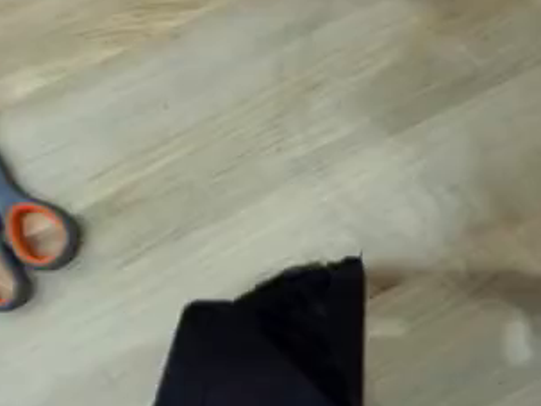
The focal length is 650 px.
Prompt: Quick one: depth of the surface at (165, 118)? In centimeters, please. Number only.
Response: 45.8

Prompt: Need depth of the surface at (240, 84) from the camera. In centimeters, please. Number only.
Response: 45.5

Prompt: Estimate, in the real 3D scene, the distance from the surface at (165, 118) to the surface at (454, 140). In centimeters, please. Number only.
Response: 19.6

Prompt: Tell me how far into the scene the surface at (290, 70) sits, measured from the camera. In centimeters, please. Number only.
Response: 45.2

Prompt: What's the distance from my viewpoint to the surface at (83, 108)? In centimeters, please. Number only.
Response: 46.8

